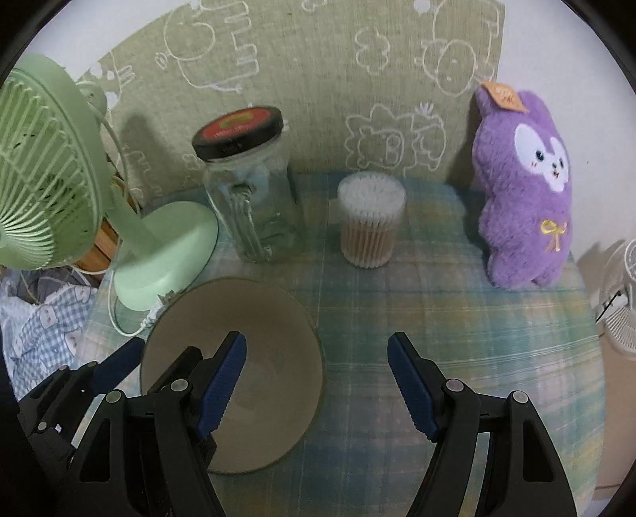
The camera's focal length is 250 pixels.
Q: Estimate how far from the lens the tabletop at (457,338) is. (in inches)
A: ~7.2 inches
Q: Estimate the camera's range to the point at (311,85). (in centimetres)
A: ~20.2 centimetres
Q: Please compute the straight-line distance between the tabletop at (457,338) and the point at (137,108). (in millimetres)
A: ~457 millimetres
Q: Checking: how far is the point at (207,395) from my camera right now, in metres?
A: ~0.069 metres
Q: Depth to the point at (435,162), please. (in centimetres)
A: ~26.1 centimetres
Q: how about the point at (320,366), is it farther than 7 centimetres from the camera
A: yep
